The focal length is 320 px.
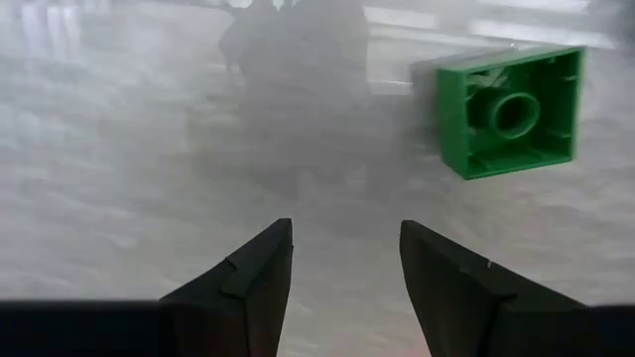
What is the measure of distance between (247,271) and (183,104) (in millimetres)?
70

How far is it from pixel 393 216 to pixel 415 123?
0.04m

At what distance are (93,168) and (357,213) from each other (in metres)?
0.10

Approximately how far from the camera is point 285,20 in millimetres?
102

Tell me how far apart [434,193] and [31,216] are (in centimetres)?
16.0

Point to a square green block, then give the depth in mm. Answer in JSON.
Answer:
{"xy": [509, 112], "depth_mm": 103}

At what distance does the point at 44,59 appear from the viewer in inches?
4.17

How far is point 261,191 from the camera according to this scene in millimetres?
124

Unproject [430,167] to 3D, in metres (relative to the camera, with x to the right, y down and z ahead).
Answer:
(0.042, -0.005, 0.120)

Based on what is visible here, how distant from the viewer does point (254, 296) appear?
2.51 inches

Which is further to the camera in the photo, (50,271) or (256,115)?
(50,271)

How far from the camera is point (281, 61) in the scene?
106 millimetres

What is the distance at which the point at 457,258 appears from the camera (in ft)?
0.25

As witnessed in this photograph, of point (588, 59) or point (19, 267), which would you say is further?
point (19, 267)

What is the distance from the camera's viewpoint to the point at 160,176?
4.78 inches

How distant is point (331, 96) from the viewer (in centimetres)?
11.1

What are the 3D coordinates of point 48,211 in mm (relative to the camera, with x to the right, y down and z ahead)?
(-107, 13, 127)

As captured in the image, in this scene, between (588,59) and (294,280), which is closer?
(588,59)
